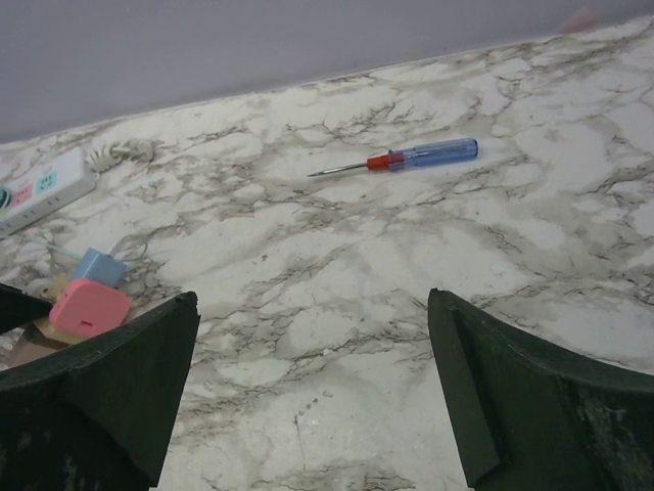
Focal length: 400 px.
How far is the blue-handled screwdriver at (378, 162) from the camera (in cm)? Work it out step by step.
Real span ≈ 18.6 cm
Opposite edges: (317, 172), (477, 147)
Span in pixels = √((477 - 317)² + (172 - 147)²) = 162 px
Depth = focal length · real span / span in pixels = 400 · 18.6 / 162 = 45.9 cm
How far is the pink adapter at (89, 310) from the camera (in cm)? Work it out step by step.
Real span ≈ 5.6 cm
Opposite edges: (79, 336), (100, 283)
Span in pixels = √((100 - 79)² + (336 - 283)²) = 57 px
Depth = focal length · real span / span in pixels = 400 · 5.6 / 57 = 39.3 cm
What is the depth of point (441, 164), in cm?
44.6
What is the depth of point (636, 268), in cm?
33.7
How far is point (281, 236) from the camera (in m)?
0.460
